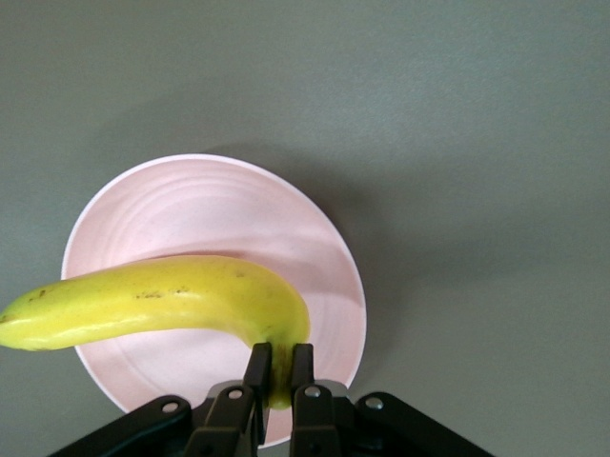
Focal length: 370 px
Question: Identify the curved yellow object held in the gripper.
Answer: It is a banana.

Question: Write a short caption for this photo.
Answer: Gripper holding fruit over a plate

Question: For the log: distance between the banana @ column 161, row 302 and the pink plate @ column 210, row 210? No need to be exact.
Answer: Roughly 0.07 metres.

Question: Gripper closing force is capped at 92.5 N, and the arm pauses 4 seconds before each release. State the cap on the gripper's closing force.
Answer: 92.5 N

Question: Say the depth of the banana @ column 161, row 302. No need to be exact.
Answer: Roughly 0.19 metres.

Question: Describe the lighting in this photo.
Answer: The lighting is soft and somewhat dim, with diffuse shadows falling on the grey surface.

